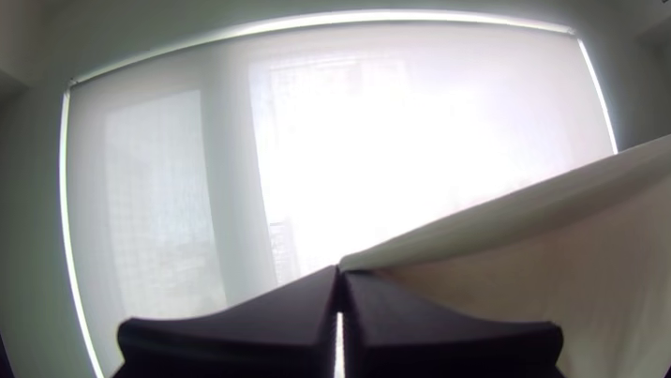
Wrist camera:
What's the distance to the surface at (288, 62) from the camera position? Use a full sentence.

From the viewpoint of this photo, the surface at (288, 62) is 596 millimetres away.

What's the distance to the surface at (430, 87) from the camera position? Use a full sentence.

From the viewpoint of this photo, the surface at (430, 87) is 603 millimetres away.

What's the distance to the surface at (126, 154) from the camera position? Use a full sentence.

From the viewpoint of this photo, the surface at (126, 154) is 564 millimetres away.

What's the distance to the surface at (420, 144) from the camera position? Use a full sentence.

From the viewpoint of this photo, the surface at (420, 144) is 589 millimetres away.

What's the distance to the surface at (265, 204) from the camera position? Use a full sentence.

From the viewpoint of this photo, the surface at (265, 204) is 566 millimetres away.

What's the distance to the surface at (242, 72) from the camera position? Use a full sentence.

From the viewpoint of this photo, the surface at (242, 72) is 590 millimetres away.

